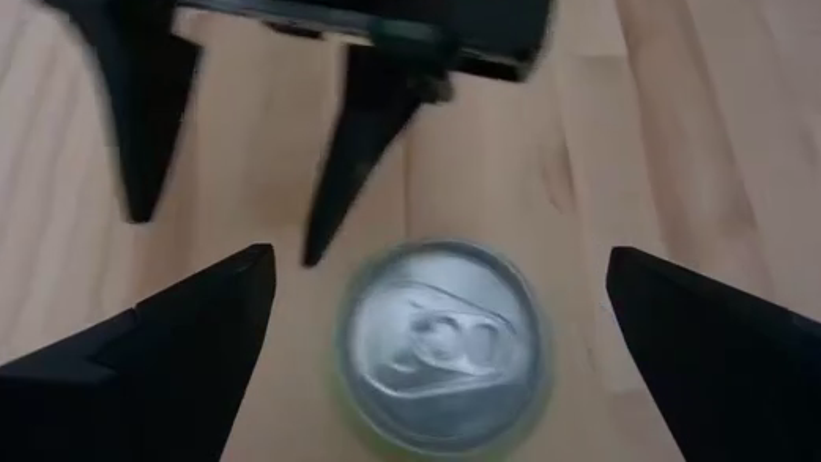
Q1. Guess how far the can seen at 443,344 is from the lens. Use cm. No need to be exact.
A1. Relative to the camera, the can seen at 443,344 sits at a depth of 24 cm.

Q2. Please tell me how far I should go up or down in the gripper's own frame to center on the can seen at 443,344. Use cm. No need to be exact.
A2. From the hand camera's perspective, the can seen at 443,344 is offset from the gripper centerline by 10 cm down.

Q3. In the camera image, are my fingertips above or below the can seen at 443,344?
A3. The fingertips appear above the can seen at 443,344 in the camera image.

